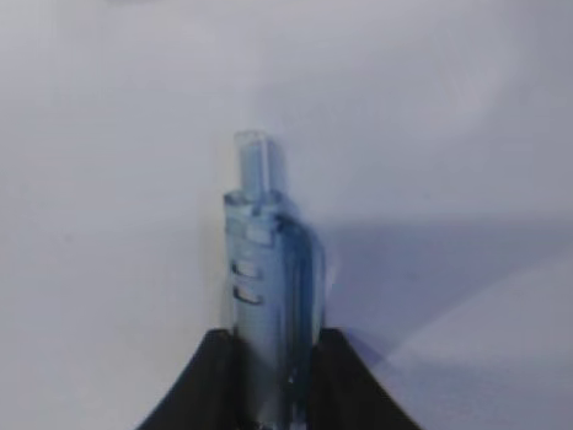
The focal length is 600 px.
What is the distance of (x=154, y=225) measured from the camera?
0.379 feet

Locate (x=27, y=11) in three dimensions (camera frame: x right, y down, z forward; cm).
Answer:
(-4.6, -3.6, 10.7)

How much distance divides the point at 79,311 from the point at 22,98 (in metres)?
0.043

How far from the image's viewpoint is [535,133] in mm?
105

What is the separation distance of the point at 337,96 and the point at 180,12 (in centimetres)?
3.1

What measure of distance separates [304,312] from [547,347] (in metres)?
0.046

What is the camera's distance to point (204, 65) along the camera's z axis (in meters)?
0.107

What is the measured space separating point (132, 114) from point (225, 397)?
0.053 meters

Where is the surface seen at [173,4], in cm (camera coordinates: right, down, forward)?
(-1.9, -3.6, 10.5)

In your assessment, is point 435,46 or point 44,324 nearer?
point 435,46

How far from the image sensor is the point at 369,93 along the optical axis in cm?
10.6

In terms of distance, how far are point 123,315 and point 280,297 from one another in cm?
3.4

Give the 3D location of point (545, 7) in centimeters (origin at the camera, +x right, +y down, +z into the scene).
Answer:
(4.2, -3.4, 10.0)

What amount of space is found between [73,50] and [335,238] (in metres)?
0.058

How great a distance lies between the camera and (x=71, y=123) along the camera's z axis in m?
0.112

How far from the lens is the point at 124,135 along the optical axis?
11.2 centimetres

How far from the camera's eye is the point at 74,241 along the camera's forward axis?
11.8cm

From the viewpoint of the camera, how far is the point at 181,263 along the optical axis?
4.61 inches

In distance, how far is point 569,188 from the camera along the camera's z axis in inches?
4.23
